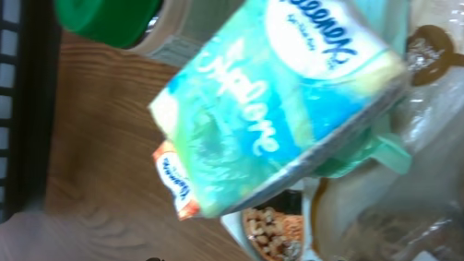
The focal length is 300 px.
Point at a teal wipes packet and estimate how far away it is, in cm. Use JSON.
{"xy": [294, 77], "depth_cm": 8.3}
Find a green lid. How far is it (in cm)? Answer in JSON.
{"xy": [110, 21], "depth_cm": 12.9}
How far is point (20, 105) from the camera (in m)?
0.357
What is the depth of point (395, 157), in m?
0.112
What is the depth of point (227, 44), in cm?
9.4
